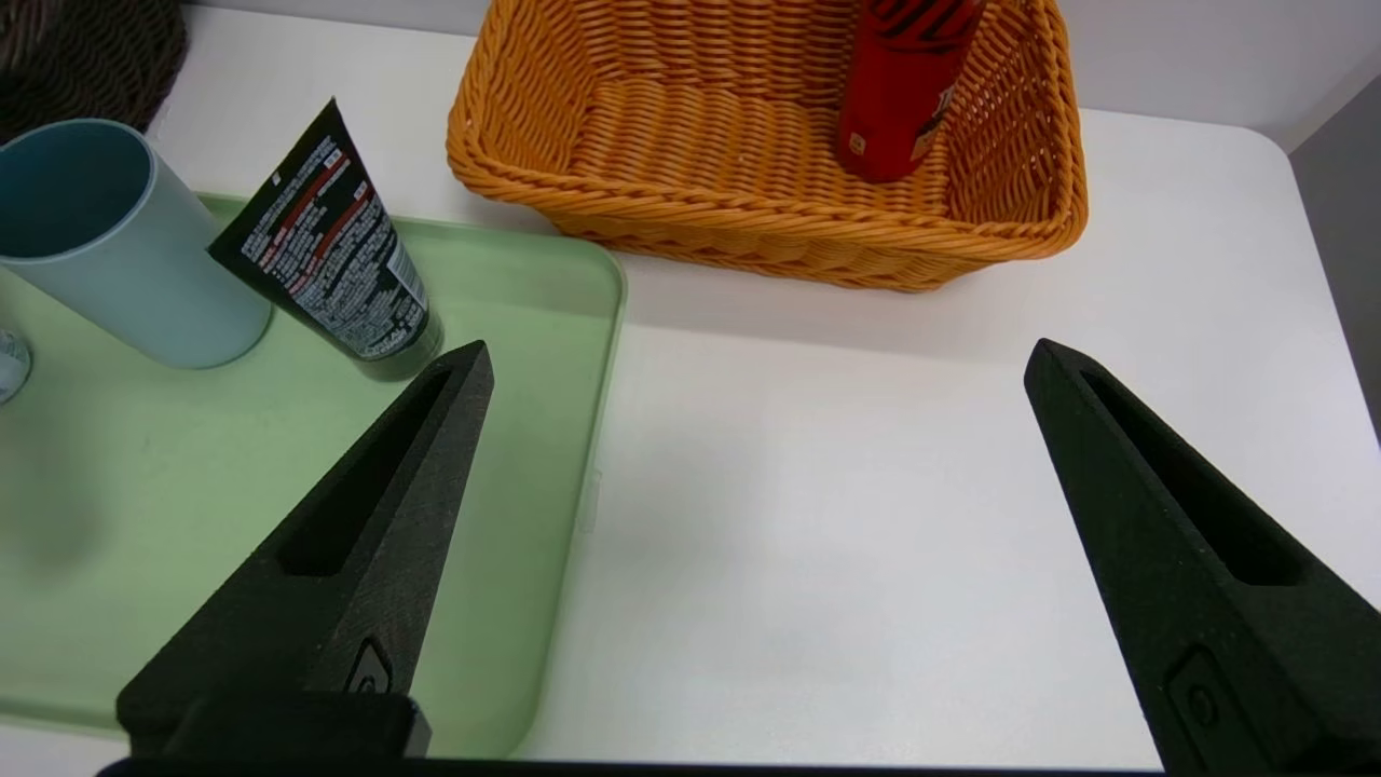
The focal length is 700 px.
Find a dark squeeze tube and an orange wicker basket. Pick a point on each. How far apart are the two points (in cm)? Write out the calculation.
Dark squeeze tube: pixel (333, 260), depth ≈ 28.6 cm
Orange wicker basket: pixel (778, 216), depth ≈ 30.7 cm
Gap in the image plane ≈ 18.6 cm
Depth gap = 30.7 - 28.6 = 2.1 cm
Straight-line distance = √(gap in the image plane² + depth gap²) = √(18.6² + 2.1²) = 18.7 cm
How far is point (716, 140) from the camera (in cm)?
42.6
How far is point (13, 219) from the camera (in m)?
0.288
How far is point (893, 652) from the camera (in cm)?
31.4
